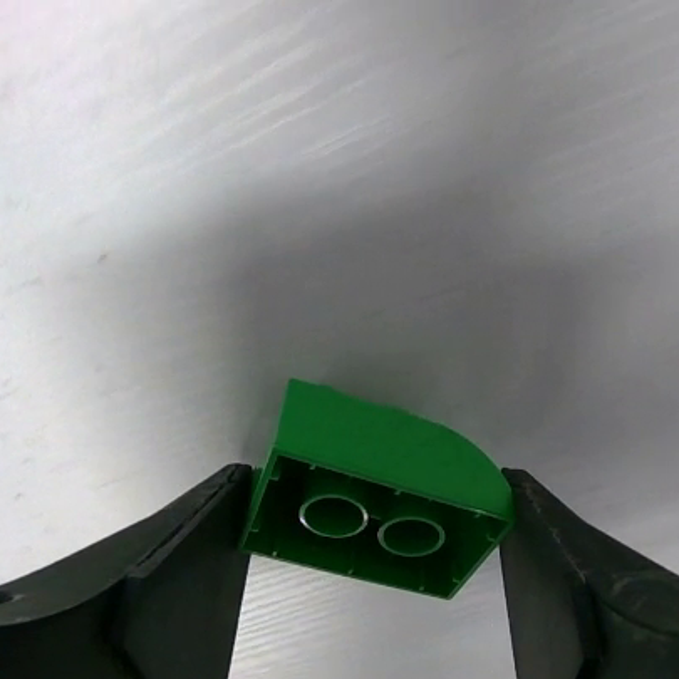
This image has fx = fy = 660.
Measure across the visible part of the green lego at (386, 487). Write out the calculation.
Physical size ≈ 3.9 cm
Endpoints: (362, 579), (407, 412)
Size in the image = √((407 − 362)² + (579 − 412)²) = 173 px
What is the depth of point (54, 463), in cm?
15.0
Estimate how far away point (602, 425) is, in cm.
14.8
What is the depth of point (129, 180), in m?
0.110
